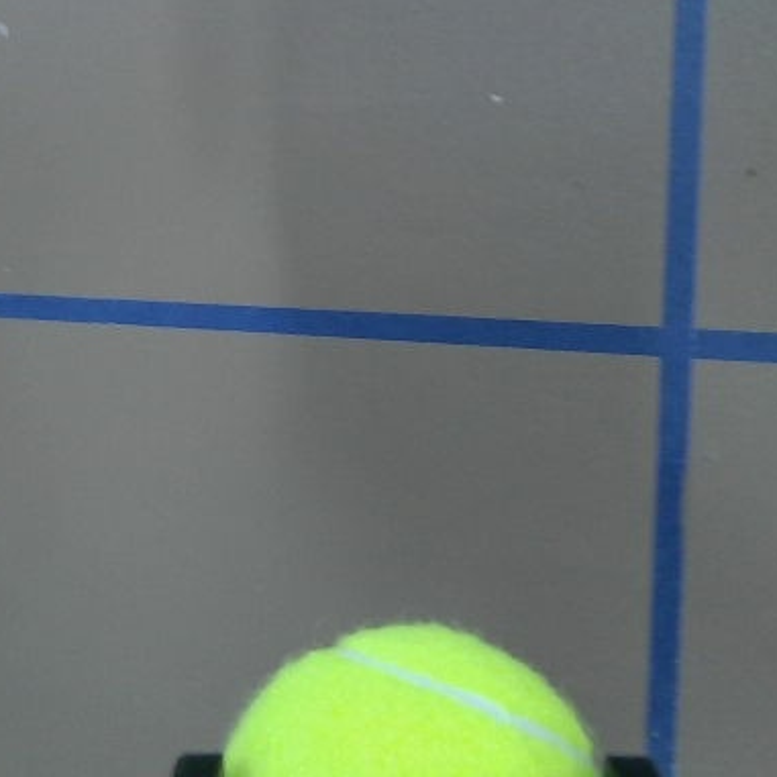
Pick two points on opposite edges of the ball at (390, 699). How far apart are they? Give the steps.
Actual size ≈ 5.1 cm
Endpoints: (253, 699), (565, 699)
Size in pixels = 565 − 253 = 312 px
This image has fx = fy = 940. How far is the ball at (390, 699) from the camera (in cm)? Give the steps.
Distance from the camera = focal length × actual size ÷ size in pixels = 940 × 5.1 ÷ 312 = 15.4 cm
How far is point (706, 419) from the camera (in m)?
0.317
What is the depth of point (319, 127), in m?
0.347
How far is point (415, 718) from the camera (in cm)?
13.8
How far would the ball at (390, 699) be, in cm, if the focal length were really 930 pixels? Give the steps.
Distance from the camera = focal length × actual size ÷ size in pixels = 930 × 5.1 ÷ 312 = 15.2 cm
